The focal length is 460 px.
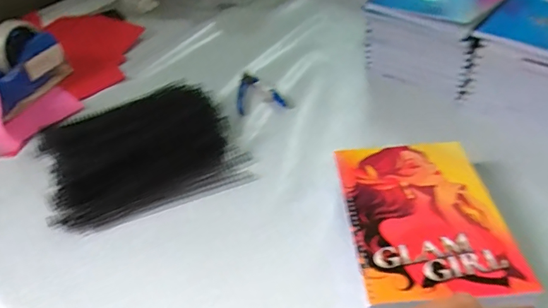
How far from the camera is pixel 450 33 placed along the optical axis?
0.60 meters

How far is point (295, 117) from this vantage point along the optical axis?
0.65 m

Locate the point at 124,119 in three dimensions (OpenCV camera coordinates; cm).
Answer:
(-19.9, -4.6, 60.5)

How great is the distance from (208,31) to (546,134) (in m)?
0.58

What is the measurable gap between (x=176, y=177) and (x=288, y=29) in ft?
1.37

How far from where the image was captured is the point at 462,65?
24.28 inches

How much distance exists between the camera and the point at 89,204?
531mm

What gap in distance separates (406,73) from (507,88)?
14.1cm

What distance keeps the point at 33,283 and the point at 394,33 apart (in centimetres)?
55.3

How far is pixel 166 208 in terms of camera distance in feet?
1.78

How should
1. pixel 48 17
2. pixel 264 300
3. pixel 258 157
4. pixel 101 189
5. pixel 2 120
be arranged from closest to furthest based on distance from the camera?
1. pixel 264 300
2. pixel 101 189
3. pixel 258 157
4. pixel 2 120
5. pixel 48 17

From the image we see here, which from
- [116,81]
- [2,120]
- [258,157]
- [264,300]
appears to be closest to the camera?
[264,300]

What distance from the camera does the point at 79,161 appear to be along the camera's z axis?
20.98 inches

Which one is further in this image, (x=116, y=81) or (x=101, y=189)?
(x=116, y=81)

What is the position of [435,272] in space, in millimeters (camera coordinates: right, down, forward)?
(142, 105, 401)

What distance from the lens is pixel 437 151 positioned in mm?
520

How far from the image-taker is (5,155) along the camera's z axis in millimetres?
632

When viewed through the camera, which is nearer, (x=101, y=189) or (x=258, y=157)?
(x=101, y=189)

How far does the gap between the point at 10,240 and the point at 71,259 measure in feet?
0.27

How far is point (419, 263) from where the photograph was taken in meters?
0.41

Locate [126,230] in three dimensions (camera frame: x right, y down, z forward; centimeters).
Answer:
(-16.9, 8.7, 52.2)

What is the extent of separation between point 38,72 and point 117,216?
13.01 inches

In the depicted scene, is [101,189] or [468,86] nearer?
[101,189]
